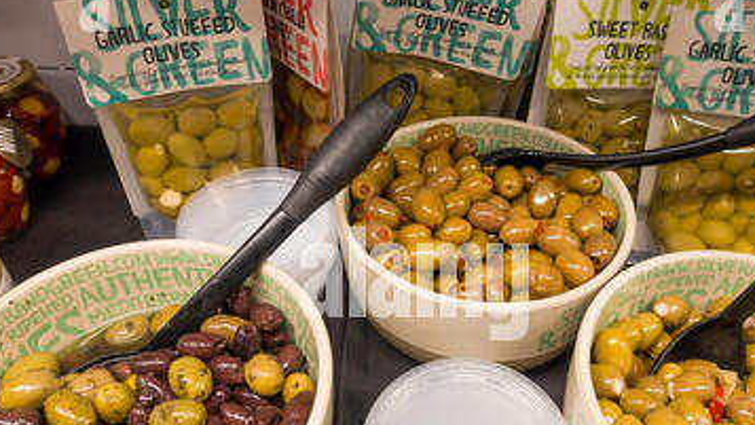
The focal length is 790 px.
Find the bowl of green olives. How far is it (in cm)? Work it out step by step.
Location: (481, 242)
Opposite edges: (339, 235), (631, 248)
Apparent span = √((631 − 339)² + (248 − 235)²) = 292 px
True span ≈ 23.9 cm
Depth = focal length × true span ÷ apparent span = 790 × 23.9 ÷ 292 = 64.7 cm
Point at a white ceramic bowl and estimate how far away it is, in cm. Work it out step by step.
Location: (472, 318)
Opposite edges: (379, 330), (629, 193)
Apparent span = √((629 − 379)² + (330 − 193)²) = 285 px
True span ≈ 21.7 cm
Depth = focal length × true span ÷ apparent span = 790 × 21.7 ÷ 285 = 60.2 cm
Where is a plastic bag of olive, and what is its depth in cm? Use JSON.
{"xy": [174, 89], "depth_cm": 66.5}
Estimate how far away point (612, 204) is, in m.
0.673
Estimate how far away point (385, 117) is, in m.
0.572
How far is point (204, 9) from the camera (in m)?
0.637
